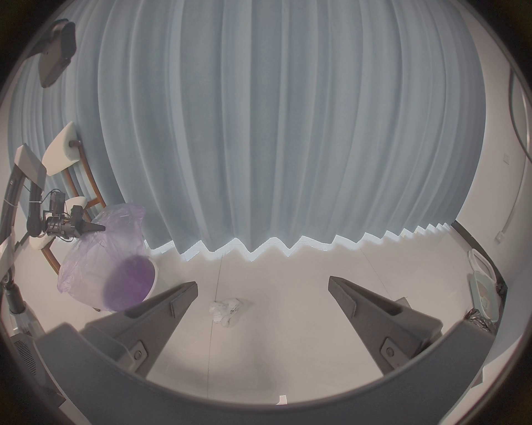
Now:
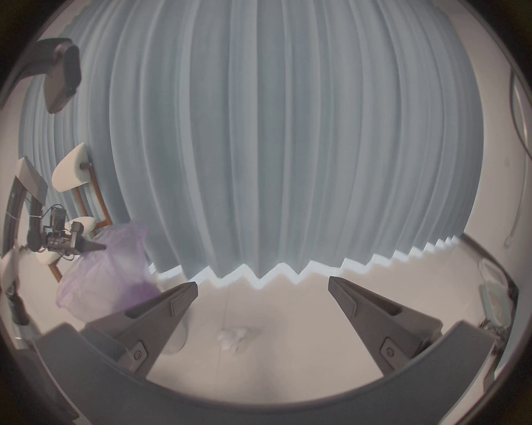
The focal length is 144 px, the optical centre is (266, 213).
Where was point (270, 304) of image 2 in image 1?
[261, 276]
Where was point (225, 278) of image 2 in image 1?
[217, 251]
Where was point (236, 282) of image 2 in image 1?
[228, 254]
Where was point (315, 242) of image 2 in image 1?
[308, 216]
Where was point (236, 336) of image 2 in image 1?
[228, 308]
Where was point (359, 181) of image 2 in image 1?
[354, 156]
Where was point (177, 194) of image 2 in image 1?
[168, 165]
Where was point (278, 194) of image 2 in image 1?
[271, 164]
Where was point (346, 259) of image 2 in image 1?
[337, 235]
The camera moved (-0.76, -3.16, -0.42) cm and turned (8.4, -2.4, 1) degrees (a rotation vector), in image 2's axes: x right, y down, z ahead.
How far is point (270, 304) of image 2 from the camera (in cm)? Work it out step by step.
Same point in image 1: (261, 276)
Lens distortion: too large to triangulate
Depth by eye ≈ 58.5 cm
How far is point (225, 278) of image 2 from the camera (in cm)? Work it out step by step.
Same point in image 1: (217, 251)
Lens distortion: small
Corrected for the turn = (217, 251) rotated by (-8.4, 2.4, -1) degrees = (222, 275)
Disparity in x = 222 - 225 = -3 px, too small to triangulate
Depth by eye ≈ 71.8 cm
